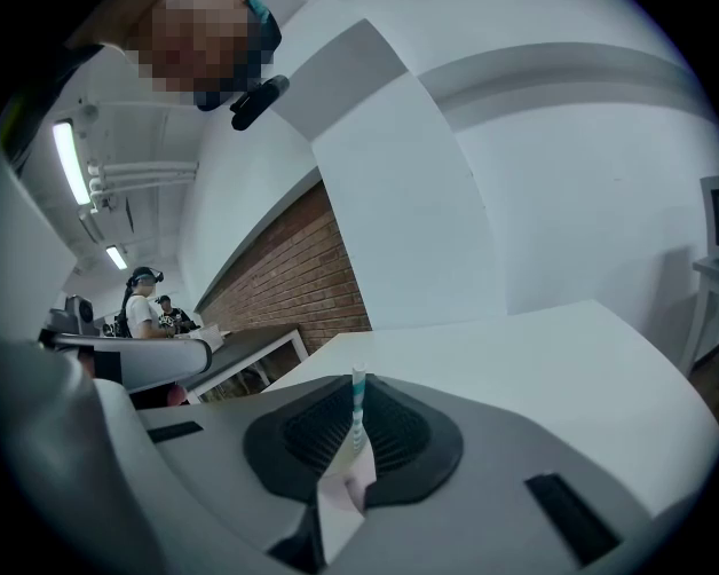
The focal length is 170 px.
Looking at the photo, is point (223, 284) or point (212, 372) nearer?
point (212, 372)

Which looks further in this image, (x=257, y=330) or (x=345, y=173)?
(x=257, y=330)

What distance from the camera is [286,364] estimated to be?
1396mm

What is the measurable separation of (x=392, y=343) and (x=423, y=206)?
369mm

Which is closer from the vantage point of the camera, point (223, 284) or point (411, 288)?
point (411, 288)

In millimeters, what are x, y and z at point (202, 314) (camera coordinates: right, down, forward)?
(-4029, 694, 3488)

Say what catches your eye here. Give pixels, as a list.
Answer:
- straw (358, 408)

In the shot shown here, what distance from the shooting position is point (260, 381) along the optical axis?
1851 mm

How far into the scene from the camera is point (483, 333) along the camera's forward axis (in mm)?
342

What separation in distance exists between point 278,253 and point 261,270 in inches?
11.76

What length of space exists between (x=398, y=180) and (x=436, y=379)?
0.465m

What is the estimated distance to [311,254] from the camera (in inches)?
35.24

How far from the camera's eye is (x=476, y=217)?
1.096 feet

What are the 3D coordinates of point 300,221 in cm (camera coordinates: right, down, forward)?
(-31.9, -35.7, 87.4)

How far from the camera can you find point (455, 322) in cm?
42.6

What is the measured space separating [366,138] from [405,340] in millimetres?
583

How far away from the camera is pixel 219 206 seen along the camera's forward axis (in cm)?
112.8

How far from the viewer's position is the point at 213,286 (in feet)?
6.810
